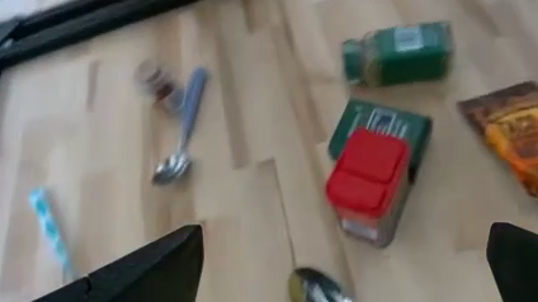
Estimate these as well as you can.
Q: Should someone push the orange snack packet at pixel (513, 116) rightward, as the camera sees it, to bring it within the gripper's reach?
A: no
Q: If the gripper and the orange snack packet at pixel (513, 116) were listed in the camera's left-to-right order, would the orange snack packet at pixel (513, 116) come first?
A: no
